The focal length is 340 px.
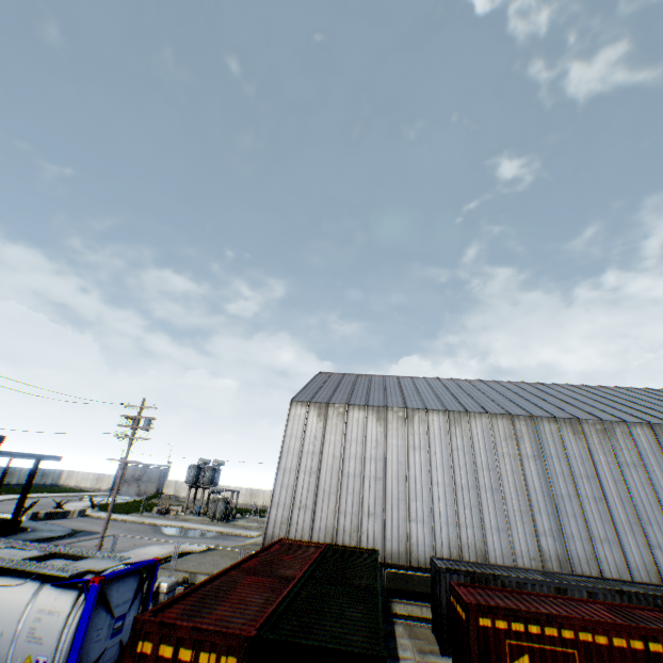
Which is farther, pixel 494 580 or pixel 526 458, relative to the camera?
pixel 526 458

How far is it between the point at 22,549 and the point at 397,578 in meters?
17.3

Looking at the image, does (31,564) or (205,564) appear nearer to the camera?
(31,564)

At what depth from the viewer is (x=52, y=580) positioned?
31.5 feet

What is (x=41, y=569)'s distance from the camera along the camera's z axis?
31.0 feet

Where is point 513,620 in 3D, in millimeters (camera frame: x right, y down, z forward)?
(5361, 8579, 9948)

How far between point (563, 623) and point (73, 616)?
13.6 meters

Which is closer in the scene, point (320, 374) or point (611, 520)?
point (611, 520)

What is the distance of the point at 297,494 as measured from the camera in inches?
868

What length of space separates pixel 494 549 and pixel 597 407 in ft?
48.7

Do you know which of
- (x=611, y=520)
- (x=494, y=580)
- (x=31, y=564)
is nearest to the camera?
(x=31, y=564)

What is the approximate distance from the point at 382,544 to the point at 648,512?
15571mm

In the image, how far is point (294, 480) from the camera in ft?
74.1

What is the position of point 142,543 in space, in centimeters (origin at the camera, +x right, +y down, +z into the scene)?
(-1607, 1812, 2868)

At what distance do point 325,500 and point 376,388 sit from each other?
1189 cm

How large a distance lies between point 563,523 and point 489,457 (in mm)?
4963

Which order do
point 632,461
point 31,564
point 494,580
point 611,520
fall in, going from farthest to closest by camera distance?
point 632,461, point 611,520, point 494,580, point 31,564

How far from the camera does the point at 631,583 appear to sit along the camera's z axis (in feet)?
51.0

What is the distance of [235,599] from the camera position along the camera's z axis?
8831 millimetres

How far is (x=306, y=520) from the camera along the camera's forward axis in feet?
69.1

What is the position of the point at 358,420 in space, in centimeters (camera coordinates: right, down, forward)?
(199, 660, 2473)

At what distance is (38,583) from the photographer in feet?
31.2

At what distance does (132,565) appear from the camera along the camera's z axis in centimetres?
1054
